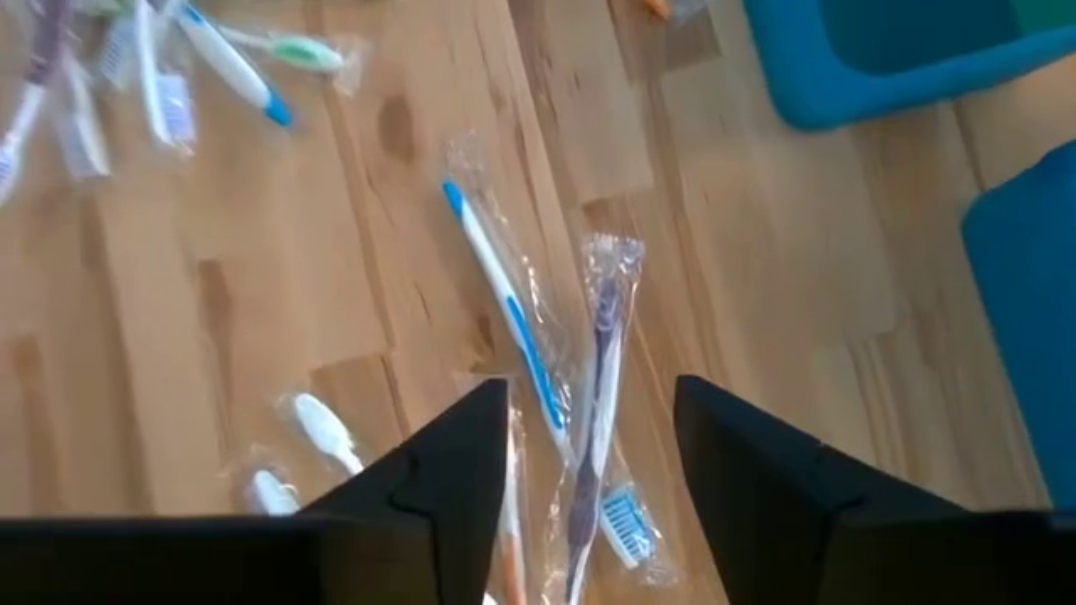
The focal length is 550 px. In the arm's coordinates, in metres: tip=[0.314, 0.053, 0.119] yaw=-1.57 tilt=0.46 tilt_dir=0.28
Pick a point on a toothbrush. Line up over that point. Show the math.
Toothbrush: at (232, 68)
Spot straight below the gripper: (614, 369)
Error right in the image ≈ -0.171 m
Error up in the image ≈ 0.135 m
Image right, in the arm's axes = (cos(yaw), sin(yaw)) = (cos(-1.57), sin(-1.57)) = (0.001, -1.000)
Image up, in the arm's axes = (-sin(yaw), cos(yaw)) = (1.000, 0.001)
Move = error right · image right + error up · image up = -0.171 · (0.001, -1.000) + 0.135 · (1.000, 0.001) = (0.135, 0.171) m
Goal = tip + move = (0.314, 0.053) + (0.135, 0.171) = (0.449, 0.224) m
Distance to move = √(0.135² + 0.171²) = 0.218 m
Lined up already (within 0.02 m)? 0.218 ≥ 0.02, so no
